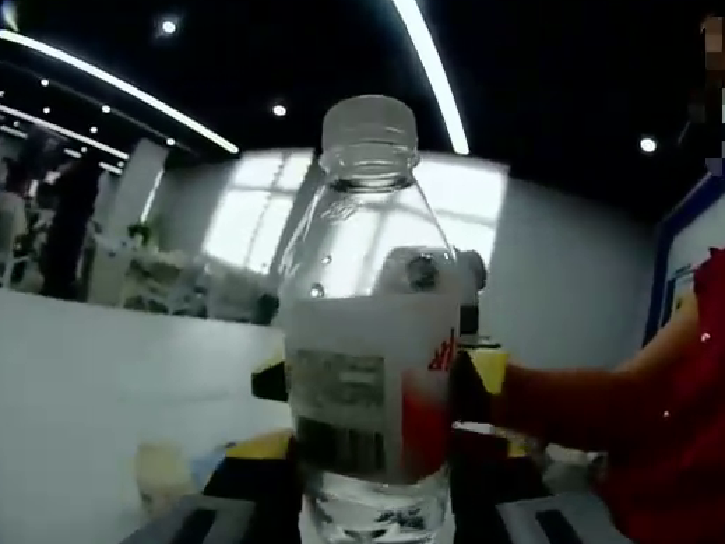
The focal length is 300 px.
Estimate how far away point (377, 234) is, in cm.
7.9
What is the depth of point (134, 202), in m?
3.82
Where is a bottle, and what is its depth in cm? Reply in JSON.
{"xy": [370, 285], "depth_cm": 7.5}
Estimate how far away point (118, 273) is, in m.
2.17
